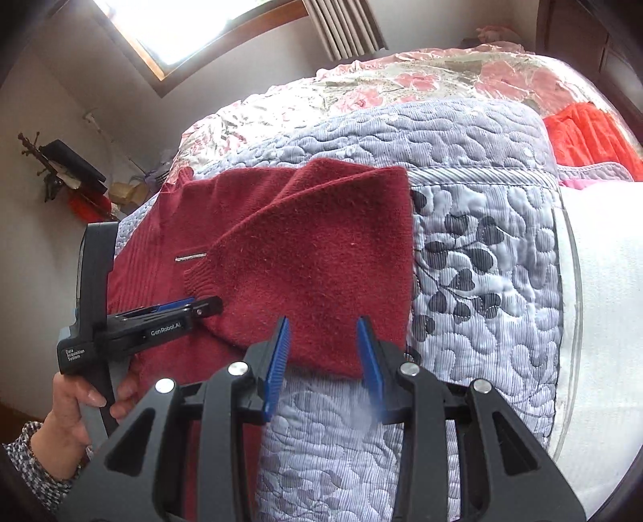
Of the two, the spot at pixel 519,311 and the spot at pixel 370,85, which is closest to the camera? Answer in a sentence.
Of the spot at pixel 370,85 and the spot at pixel 519,311, the one nearer the lens is the spot at pixel 519,311.

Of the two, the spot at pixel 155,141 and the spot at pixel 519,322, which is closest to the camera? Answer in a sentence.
Of the spot at pixel 519,322 and the spot at pixel 155,141, the one nearer the lens is the spot at pixel 519,322.

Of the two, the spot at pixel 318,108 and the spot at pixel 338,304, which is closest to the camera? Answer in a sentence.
Of the spot at pixel 338,304 and the spot at pixel 318,108, the one nearer the lens is the spot at pixel 338,304.

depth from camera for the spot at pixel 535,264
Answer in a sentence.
In this image, the depth of the spot at pixel 535,264 is roughly 0.141 m.

